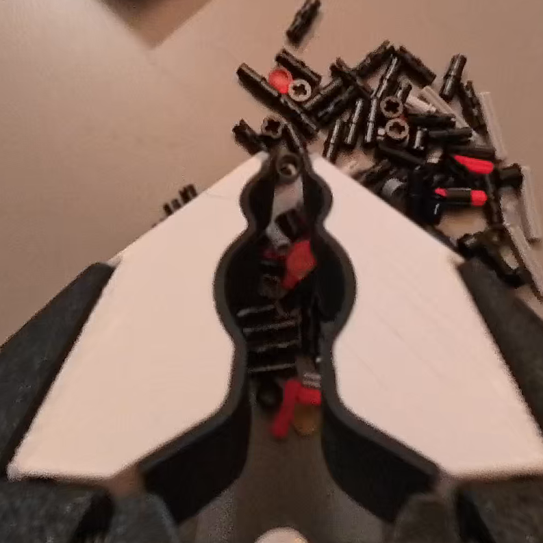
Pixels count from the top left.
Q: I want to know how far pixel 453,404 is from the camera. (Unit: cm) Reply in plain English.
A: The camera sees pixel 453,404 at a depth of 7 cm.
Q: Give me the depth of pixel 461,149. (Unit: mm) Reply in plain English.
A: From where the picture was taken, pixel 461,149 is about 169 mm away.
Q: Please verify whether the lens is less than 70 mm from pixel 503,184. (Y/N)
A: N
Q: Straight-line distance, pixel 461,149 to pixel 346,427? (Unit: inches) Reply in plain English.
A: Pixel 461,149 and pixel 346,427 sit about 5 in from each other.
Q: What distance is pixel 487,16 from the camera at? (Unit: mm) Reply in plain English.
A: Seen from the camera, pixel 487,16 lies at a depth of 180 mm.
